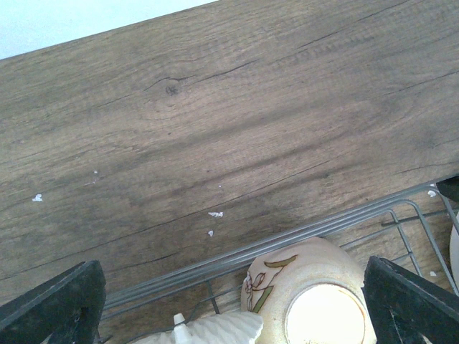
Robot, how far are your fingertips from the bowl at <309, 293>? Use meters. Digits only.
0.127
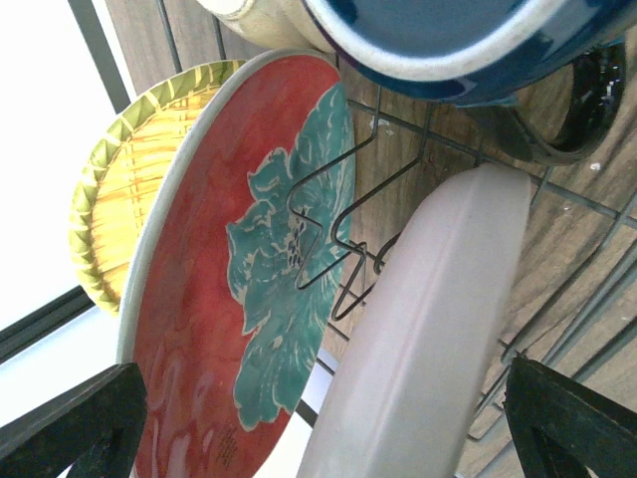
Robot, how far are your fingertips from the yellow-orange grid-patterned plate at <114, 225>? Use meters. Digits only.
0.151
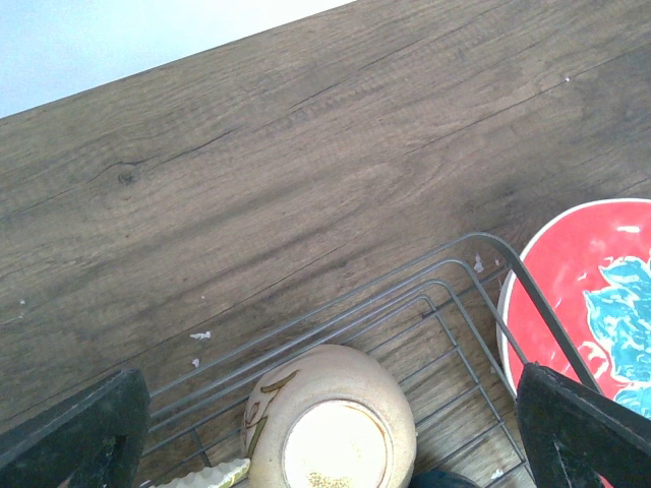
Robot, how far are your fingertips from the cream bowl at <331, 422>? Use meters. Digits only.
0.134
